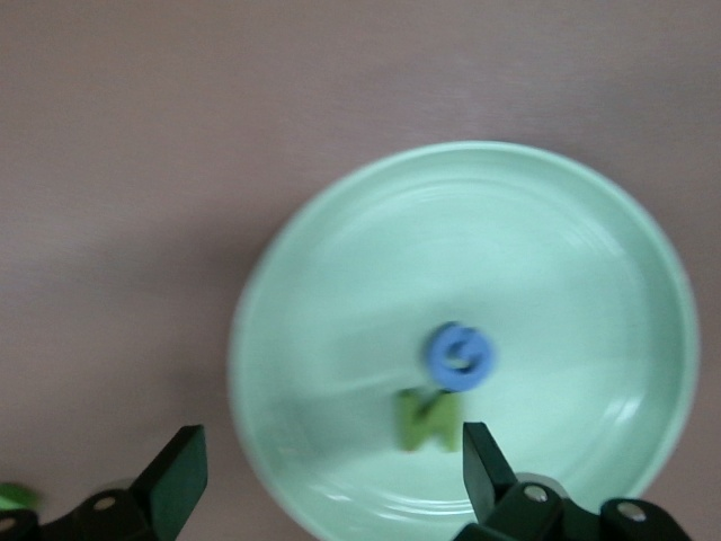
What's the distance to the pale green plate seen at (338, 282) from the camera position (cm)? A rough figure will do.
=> It's 20cm away.
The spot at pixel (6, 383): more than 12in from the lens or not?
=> nope
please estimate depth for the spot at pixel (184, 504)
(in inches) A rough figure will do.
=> It's 5in away.
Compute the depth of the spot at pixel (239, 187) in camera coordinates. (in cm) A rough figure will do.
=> It's roughly 20cm from the lens.
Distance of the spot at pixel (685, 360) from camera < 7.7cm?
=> nope
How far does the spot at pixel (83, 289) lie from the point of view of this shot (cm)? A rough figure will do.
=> 20cm, roughly.
